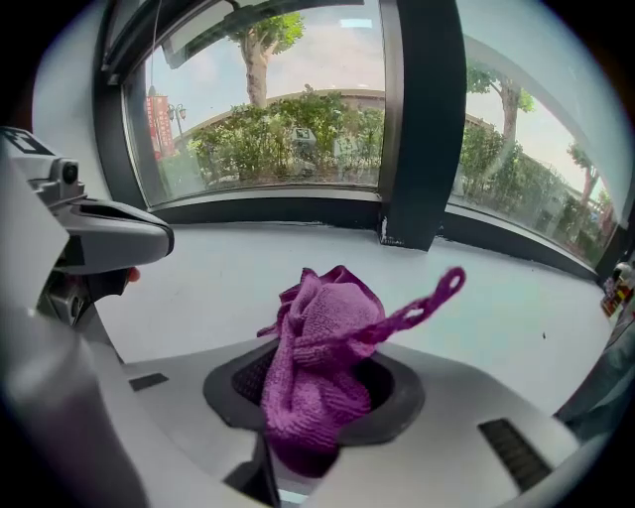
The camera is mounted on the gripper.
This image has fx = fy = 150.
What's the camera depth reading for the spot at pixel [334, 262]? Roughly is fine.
183 millimetres

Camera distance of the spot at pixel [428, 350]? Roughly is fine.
94 millimetres

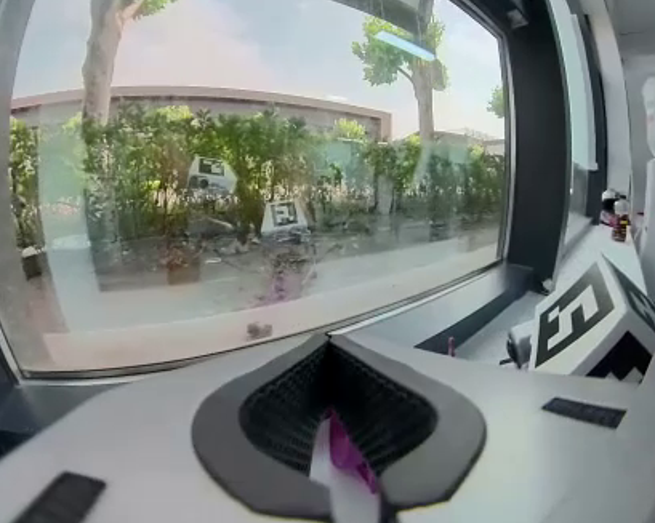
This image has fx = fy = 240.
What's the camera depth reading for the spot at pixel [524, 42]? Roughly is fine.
315 millimetres

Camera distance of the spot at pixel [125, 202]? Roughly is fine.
181 millimetres

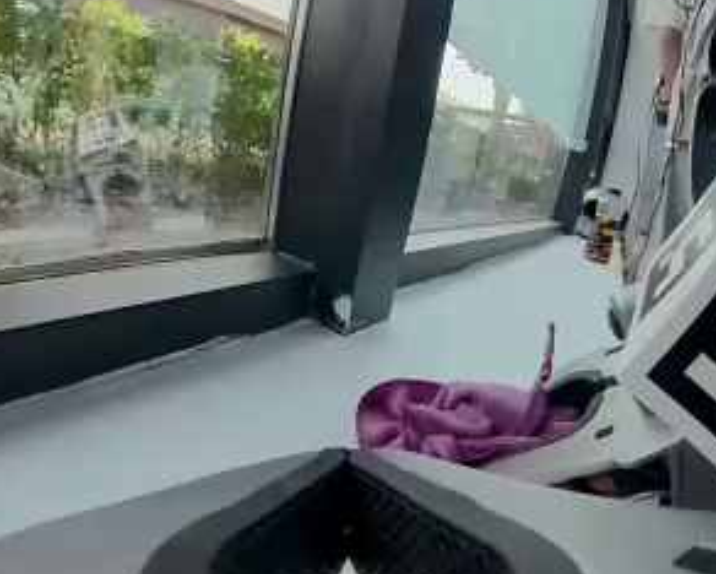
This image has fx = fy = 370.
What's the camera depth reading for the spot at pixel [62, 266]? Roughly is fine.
233 millimetres

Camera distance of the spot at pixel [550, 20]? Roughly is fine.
869 millimetres

